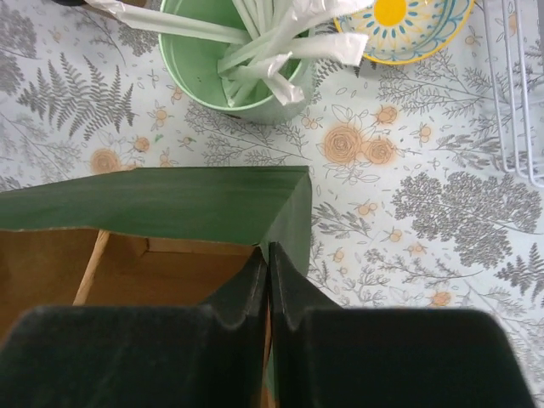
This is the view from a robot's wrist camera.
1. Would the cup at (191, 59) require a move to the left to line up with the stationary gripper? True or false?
False
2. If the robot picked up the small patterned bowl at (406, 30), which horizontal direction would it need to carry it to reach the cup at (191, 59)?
Left
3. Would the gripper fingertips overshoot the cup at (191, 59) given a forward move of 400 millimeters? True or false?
True
